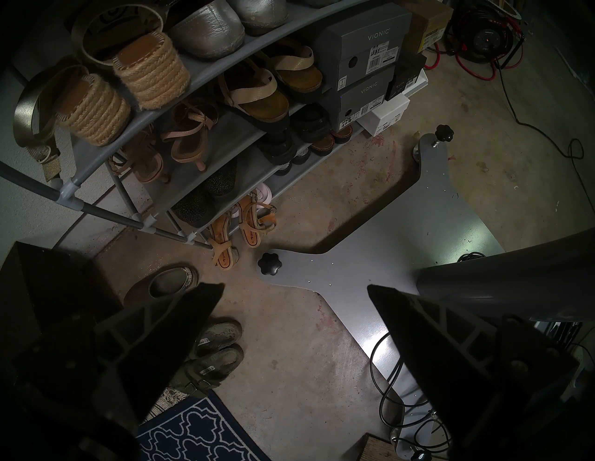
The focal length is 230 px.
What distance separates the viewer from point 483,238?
62.7cm

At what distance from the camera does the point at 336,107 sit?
485mm

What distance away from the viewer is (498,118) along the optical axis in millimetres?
803

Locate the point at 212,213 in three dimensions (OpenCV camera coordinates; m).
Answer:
(-0.201, -0.037, 0.534)

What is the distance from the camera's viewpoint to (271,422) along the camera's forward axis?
23.97 inches

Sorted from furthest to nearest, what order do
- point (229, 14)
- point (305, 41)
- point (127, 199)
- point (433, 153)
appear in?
point (433, 153), point (127, 199), point (305, 41), point (229, 14)

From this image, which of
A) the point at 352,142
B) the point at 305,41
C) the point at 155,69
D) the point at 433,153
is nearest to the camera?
the point at 155,69

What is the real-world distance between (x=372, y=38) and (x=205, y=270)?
73.7 cm

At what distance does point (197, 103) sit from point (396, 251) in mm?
595

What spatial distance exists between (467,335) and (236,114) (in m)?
0.472

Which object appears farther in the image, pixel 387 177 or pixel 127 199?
pixel 387 177

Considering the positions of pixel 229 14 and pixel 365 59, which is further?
pixel 365 59

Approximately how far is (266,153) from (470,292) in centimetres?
52.1

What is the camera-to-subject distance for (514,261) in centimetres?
30.4

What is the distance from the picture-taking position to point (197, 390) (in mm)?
594

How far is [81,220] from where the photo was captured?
581mm

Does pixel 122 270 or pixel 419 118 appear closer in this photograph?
pixel 122 270

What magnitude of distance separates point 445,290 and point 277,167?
1.607 feet

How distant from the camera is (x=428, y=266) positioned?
0.618 m

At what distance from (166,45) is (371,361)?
2.377ft

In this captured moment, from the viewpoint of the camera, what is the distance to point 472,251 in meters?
0.620

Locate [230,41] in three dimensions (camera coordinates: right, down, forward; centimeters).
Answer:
(-7.3, -21.0, 22.3)

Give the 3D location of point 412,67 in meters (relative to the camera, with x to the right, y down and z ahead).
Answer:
(0.287, -0.397, 0.492)
